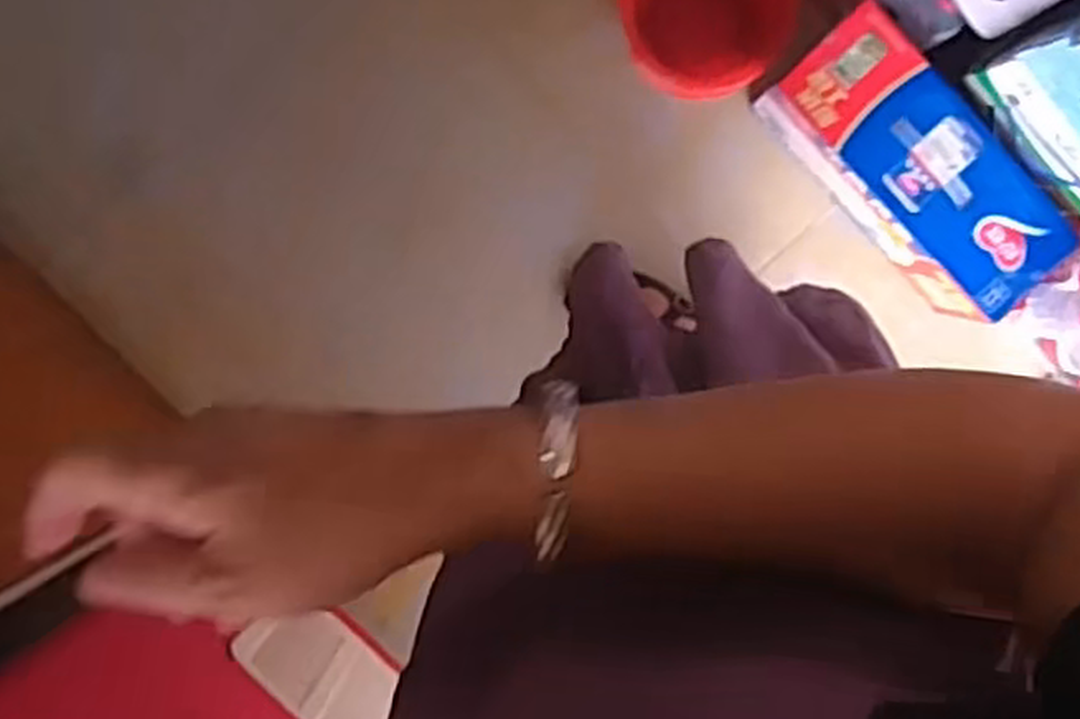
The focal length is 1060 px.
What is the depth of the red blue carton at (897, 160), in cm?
114.3
